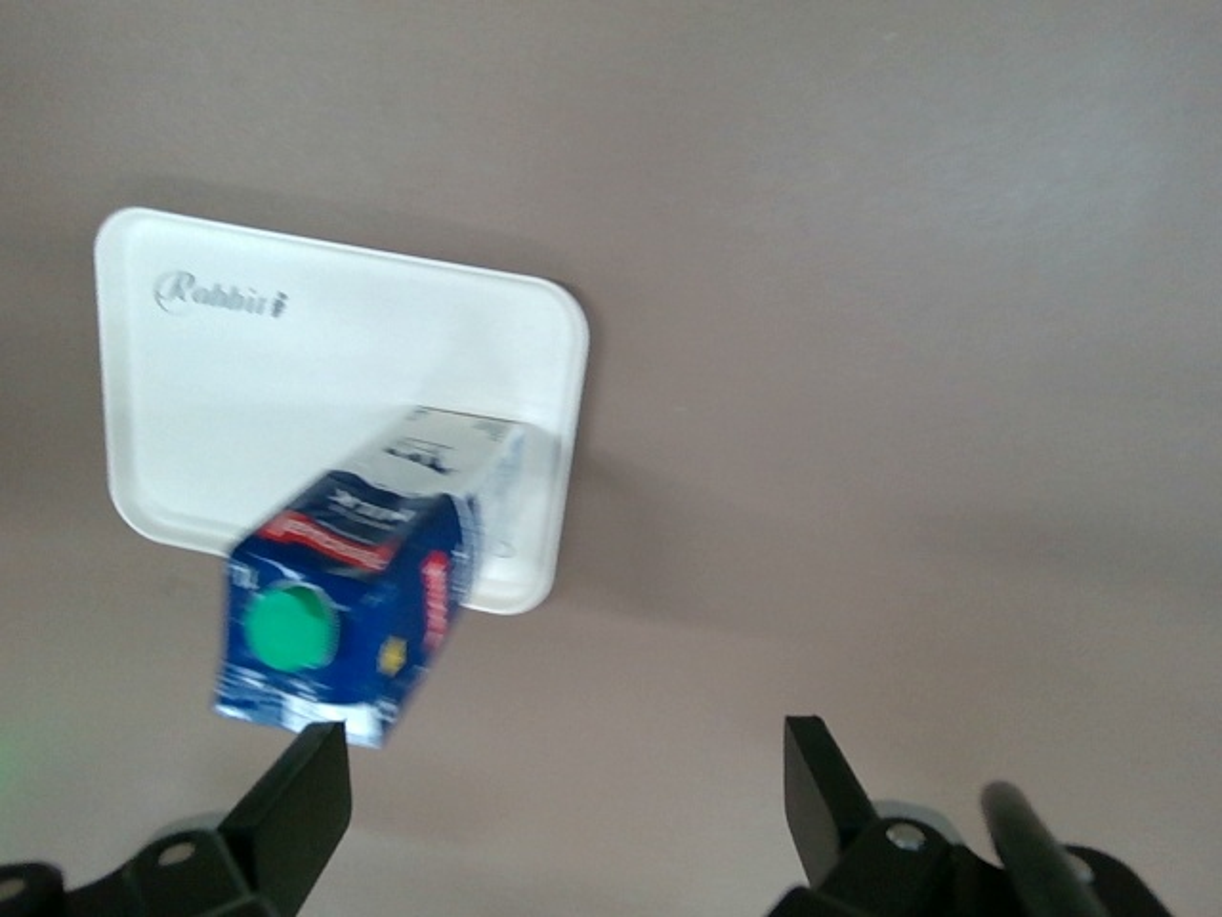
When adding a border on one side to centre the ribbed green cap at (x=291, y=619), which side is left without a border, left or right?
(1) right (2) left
(1) right

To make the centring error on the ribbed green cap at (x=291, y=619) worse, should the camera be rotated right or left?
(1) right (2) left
(1) right

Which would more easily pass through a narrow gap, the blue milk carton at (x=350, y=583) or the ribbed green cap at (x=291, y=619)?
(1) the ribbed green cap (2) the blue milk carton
(1) the ribbed green cap

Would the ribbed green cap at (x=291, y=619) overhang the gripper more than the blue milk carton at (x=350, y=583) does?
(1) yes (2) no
(2) no

